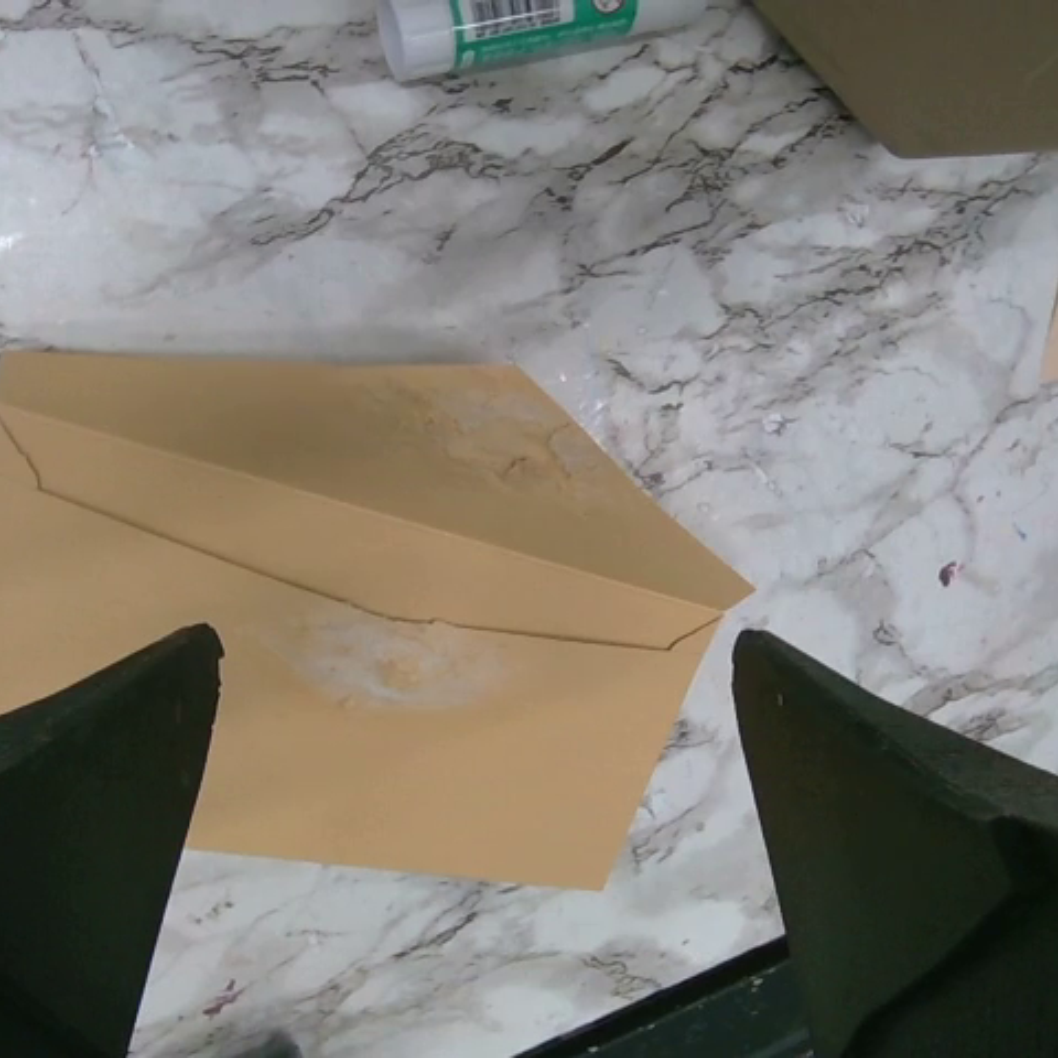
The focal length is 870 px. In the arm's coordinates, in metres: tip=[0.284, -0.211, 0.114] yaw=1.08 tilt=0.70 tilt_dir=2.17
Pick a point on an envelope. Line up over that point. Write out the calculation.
Envelope: pixel (466, 622)
Going straight down, the gripper lands at: (361, 519)
Offset right in the picture ~ 0.030 m
Offset up in the picture ~ -0.034 m
Picture right, in the arm's axes = (cos(yaw), sin(yaw)) = (cos(1.08), sin(1.08)) = (0.471, 0.882)
Picture up, in the arm's axes = (-sin(yaw), cos(yaw)) = (-0.882, 0.471)
Move = offset right * picture right + offset up * picture up = 0.030 * (0.471, 0.882) + (-0.034) * (-0.882, 0.471) = (0.044, 0.010) m
New position = tip + move = (0.284, -0.211) + (0.044, 0.010) = (0.328, -0.201) m
Length of the move = sqrt(0.044**2 + 0.010**2) = 0.045 m
Lined up before the move (within 0.02 m)? 0.045 >= 0.02, so no
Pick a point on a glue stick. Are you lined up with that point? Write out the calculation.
Glue stick: pixel (430, 38)
Going straight down, the gripper lands at: (361, 519)
Offset right in the picture ~ 0.016 m
Offset up in the picture ~ 0.116 m
Picture right, in the arm's axes = (cos(yaw), sin(yaw)) = (cos(1.08), sin(1.08)) = (0.471, 0.882)
Picture up, in the arm's axes = (-sin(yaw), cos(yaw)) = (-0.882, 0.471)
Move = offset right * picture right + offset up * picture up = 0.016 * (0.471, 0.882) + 0.116 * (-0.882, 0.471) = (-0.095, 0.069) m
New position = tip + move = (0.284, -0.211) + (-0.095, 0.069) = (0.189, -0.142) m
Length of the move = sqrt((-0.095)**2 + 0.069**2) = 0.117 m
Lined up (within 0.02 m)? 0.117 >= 0.02, so no
